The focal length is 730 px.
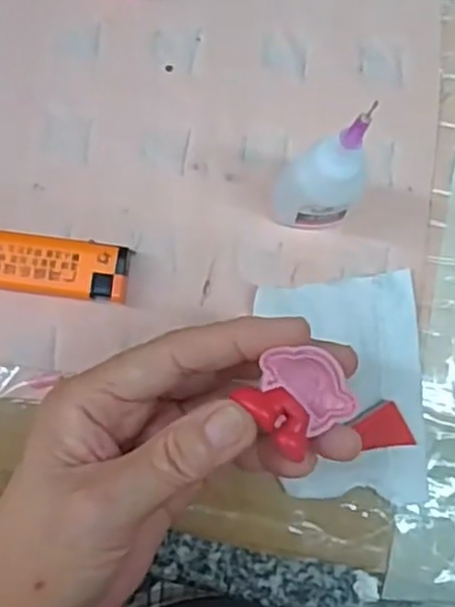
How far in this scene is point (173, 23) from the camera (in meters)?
0.31

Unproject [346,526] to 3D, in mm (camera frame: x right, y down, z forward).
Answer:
(47, 88, 291)

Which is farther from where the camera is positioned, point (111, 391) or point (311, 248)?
point (311, 248)

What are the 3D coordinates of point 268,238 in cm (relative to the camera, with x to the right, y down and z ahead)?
(1.7, -2.7, 30.0)

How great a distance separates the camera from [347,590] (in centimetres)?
29.4

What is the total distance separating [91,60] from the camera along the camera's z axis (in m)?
0.31

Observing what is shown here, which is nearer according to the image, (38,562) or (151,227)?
(38,562)

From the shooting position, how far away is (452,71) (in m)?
0.31

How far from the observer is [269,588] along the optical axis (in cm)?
29.2

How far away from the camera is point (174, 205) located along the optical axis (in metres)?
0.30

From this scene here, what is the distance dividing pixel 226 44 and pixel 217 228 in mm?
82

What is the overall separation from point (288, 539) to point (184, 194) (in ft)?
0.48

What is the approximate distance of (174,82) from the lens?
307 mm

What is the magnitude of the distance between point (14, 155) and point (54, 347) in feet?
0.27

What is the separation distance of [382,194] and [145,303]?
109 mm

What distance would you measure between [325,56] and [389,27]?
0.03 meters

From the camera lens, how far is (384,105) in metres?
0.31

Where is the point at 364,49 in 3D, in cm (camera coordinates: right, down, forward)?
(5.9, -10.9, 31.2)

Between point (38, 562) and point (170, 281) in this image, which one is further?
point (170, 281)

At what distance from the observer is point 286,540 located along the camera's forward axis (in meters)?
0.29

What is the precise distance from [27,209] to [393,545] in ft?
0.66
